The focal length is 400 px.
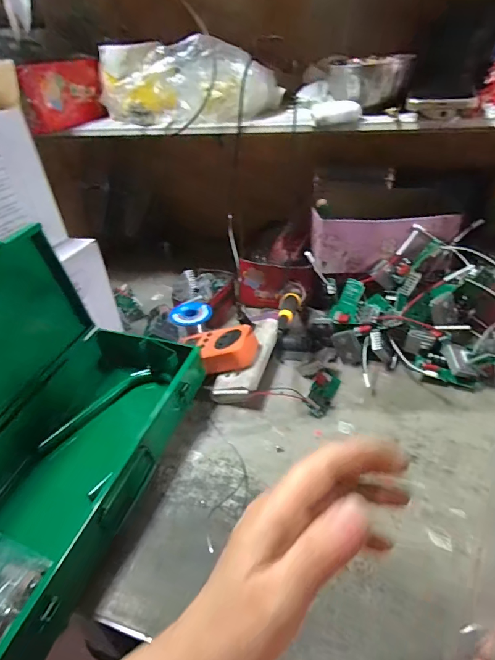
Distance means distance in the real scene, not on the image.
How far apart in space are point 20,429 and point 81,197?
1.764ft

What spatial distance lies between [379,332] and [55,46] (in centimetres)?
76.2

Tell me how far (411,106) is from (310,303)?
0.320 metres

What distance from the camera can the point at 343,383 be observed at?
1.805 feet

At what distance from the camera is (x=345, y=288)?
0.614 m

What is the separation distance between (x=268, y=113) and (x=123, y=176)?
380mm

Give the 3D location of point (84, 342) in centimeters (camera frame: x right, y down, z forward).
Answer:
(-22.1, 1.6, 54.9)

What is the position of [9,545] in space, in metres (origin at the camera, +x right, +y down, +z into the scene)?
(-0.223, 0.202, 0.380)

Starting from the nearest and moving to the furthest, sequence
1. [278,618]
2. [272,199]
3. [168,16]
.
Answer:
[278,618] → [168,16] → [272,199]

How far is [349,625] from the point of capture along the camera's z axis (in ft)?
1.067

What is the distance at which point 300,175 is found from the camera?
2.670ft

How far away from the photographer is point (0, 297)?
469 mm

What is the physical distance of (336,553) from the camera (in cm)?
17.2

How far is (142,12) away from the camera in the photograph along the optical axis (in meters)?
0.685

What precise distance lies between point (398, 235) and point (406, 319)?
13.2 centimetres

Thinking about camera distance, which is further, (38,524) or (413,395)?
(413,395)

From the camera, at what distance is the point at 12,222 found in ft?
1.702

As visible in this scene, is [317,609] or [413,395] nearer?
[317,609]

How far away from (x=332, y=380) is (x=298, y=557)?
385mm

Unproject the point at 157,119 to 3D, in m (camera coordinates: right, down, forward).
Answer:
(-0.137, -0.322, 0.619)

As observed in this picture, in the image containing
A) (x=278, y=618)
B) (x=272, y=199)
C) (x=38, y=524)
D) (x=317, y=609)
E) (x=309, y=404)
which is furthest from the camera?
(x=272, y=199)

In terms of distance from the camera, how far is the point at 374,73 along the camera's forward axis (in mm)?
507
